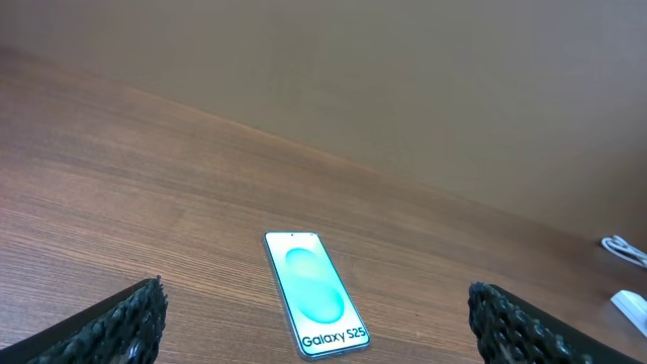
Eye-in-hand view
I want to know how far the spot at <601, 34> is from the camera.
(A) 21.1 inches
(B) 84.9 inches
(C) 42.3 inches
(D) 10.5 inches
(A)
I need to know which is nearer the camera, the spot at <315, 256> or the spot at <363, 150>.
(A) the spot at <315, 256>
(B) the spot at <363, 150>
(A)
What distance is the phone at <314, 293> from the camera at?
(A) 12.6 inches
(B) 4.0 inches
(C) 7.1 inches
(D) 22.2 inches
(A)
